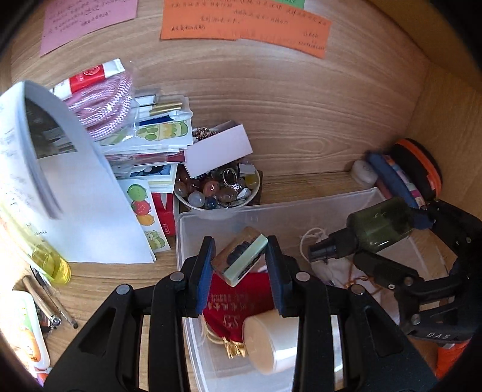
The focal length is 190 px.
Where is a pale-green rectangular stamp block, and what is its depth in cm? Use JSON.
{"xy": [241, 259], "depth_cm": 9.7}
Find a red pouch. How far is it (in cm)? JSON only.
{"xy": [235, 305], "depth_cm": 13.6}
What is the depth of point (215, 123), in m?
0.228
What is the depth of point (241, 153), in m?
0.186
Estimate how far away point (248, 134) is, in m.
0.253
